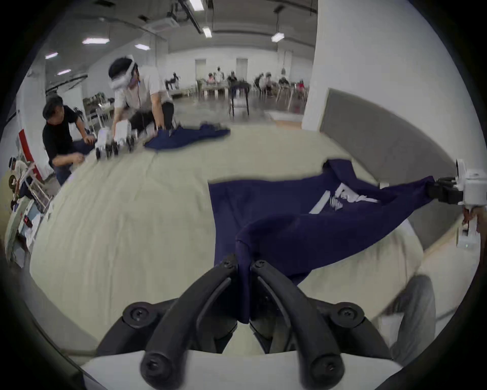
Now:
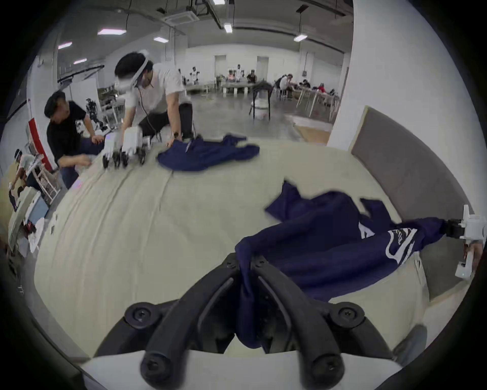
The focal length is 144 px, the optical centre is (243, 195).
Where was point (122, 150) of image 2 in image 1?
[113, 140]
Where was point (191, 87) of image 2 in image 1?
[173, 92]
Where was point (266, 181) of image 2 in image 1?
[235, 150]
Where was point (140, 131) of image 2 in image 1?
[129, 124]
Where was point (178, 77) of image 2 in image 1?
[161, 79]
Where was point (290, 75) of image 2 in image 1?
[268, 74]
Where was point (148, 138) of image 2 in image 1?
[135, 131]
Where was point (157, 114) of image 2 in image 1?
[143, 113]
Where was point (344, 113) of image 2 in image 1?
[313, 99]
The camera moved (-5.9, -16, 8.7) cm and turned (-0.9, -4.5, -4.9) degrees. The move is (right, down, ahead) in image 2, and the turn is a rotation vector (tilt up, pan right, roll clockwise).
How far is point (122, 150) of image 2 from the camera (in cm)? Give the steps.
In image 1: (113, 140)
Lens distortion: too large to triangulate
Depth ≈ 55.7 cm
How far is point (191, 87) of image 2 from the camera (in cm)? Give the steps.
In image 1: (173, 92)
Lens distortion: too large to triangulate
Depth ≈ 543.9 cm
